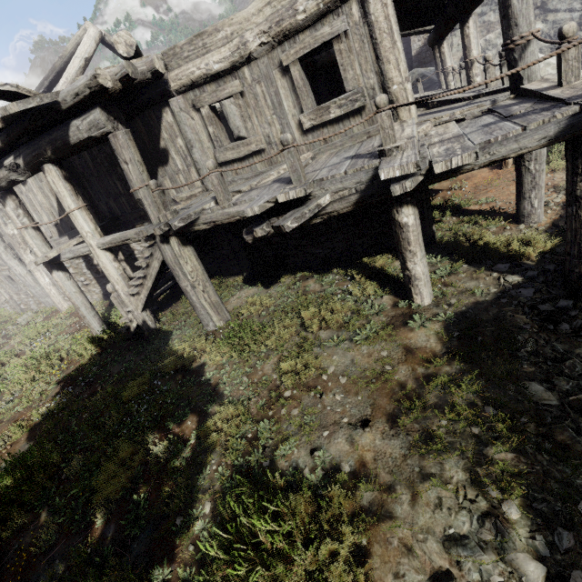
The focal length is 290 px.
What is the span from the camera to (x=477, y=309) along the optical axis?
4.72m

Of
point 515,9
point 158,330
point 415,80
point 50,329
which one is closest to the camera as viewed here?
point 515,9

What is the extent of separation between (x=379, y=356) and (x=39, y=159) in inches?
315

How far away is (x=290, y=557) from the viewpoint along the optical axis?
113 inches

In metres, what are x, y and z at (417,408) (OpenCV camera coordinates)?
(1.63, 1.52, 3.75)

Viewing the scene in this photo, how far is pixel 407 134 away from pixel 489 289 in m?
2.95

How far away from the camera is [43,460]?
5.41 meters

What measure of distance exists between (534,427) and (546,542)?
1060 mm

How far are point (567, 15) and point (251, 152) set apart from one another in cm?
1333

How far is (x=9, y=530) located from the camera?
4609 mm

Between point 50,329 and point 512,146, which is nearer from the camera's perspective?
point 512,146

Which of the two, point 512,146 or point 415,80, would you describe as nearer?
point 512,146

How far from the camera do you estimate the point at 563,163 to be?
7273 millimetres

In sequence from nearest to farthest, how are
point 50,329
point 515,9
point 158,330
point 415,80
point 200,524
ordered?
1. point 200,524
2. point 515,9
3. point 158,330
4. point 50,329
5. point 415,80

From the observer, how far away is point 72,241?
26.7 ft

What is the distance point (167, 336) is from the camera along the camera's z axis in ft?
25.9

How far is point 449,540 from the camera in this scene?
105 inches

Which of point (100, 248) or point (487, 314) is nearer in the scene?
point (487, 314)

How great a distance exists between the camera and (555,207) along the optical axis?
6.12m

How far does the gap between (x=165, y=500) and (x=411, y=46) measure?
109 ft

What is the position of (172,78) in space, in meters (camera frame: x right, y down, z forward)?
(-2.74, -4.91, 6.73)

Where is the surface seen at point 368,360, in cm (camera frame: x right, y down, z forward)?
(126, 113, 471)

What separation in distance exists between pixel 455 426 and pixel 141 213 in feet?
31.2
